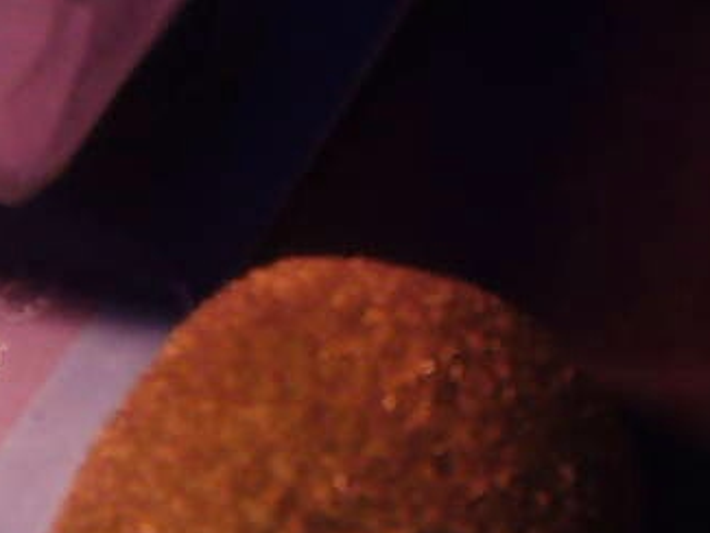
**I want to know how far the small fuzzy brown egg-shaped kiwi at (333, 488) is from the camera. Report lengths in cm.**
Approximately 8.0 cm

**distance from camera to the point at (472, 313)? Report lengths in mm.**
Approximately 90 mm

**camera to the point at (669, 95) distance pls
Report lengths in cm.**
Approximately 14.8 cm

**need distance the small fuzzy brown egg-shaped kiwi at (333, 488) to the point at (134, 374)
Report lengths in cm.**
Approximately 7.1 cm

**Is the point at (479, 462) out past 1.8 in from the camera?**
Yes

